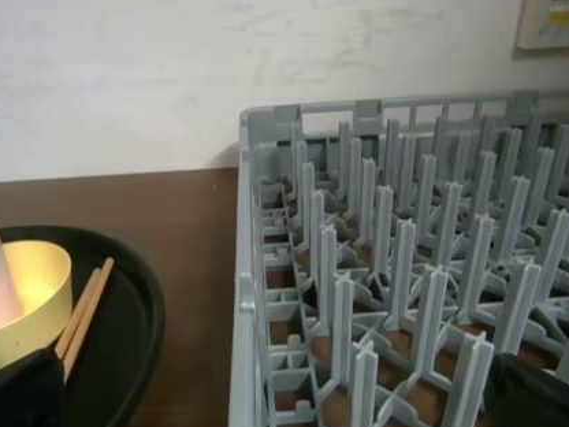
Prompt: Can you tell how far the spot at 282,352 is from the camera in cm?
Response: It's roughly 29.5 centimetres from the lens.

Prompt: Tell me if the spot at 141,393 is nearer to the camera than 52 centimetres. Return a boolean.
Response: true

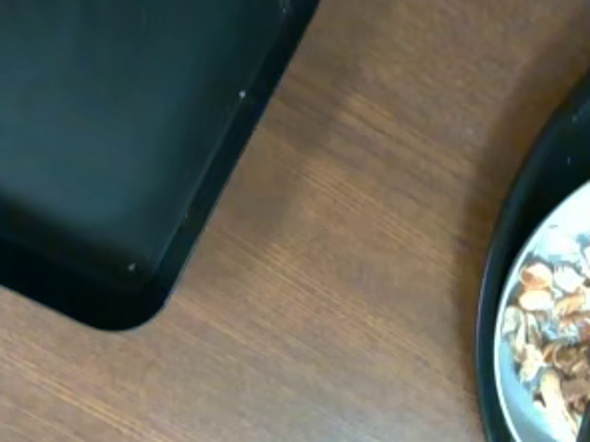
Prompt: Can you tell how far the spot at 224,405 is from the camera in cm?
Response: It's roughly 32.9 centimetres from the lens.

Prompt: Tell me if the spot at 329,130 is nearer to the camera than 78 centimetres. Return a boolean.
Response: true

